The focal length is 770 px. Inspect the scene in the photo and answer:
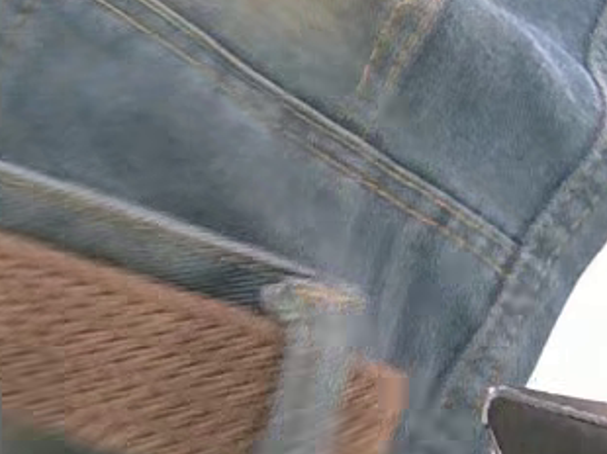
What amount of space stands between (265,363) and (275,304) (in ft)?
0.043

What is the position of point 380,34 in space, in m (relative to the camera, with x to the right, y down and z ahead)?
(0.017, -0.044, 0.191)

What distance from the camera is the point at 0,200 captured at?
146 millimetres

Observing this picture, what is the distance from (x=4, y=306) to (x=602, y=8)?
0.178m

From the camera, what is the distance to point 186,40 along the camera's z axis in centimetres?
17.2

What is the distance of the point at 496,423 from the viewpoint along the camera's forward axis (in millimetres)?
108

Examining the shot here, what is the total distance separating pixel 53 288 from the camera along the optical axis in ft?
0.475

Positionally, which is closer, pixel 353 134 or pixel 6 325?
pixel 6 325

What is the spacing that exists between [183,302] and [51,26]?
63 mm

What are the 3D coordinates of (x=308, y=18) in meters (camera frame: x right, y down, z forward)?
(0.000, -0.047, 0.185)

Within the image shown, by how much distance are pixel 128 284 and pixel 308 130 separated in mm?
57

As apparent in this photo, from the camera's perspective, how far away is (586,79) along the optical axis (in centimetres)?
22.0

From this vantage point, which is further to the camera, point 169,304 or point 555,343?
point 555,343

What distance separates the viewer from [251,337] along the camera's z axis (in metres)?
0.158

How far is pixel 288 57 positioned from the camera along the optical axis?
18.2 cm

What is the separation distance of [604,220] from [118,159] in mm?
129

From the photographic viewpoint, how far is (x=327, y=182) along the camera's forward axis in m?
0.182

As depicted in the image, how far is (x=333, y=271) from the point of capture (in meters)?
0.178

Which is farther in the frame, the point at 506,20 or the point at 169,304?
the point at 506,20

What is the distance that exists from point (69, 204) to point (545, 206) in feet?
0.399

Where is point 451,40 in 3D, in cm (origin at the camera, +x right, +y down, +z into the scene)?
(3.5, -4.4, 19.8)
